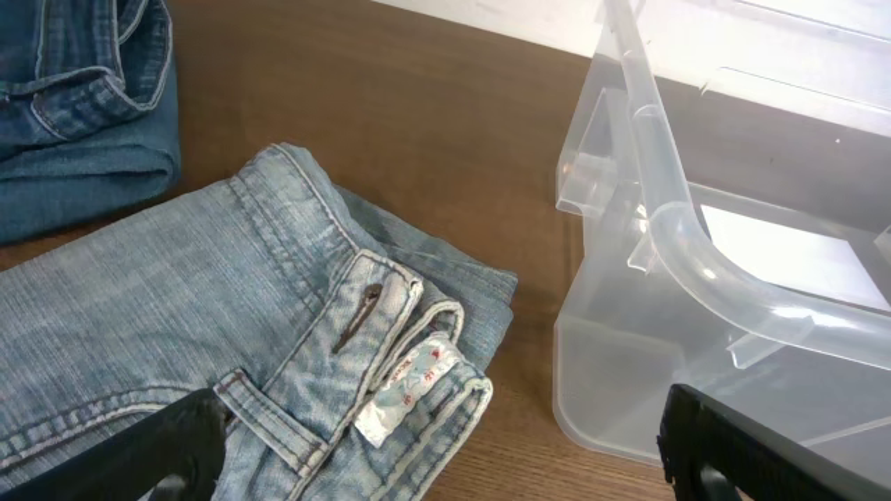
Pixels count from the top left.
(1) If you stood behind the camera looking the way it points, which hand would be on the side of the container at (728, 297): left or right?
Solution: right
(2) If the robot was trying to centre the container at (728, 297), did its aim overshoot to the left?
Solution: yes
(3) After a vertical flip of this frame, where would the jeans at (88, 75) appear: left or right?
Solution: left
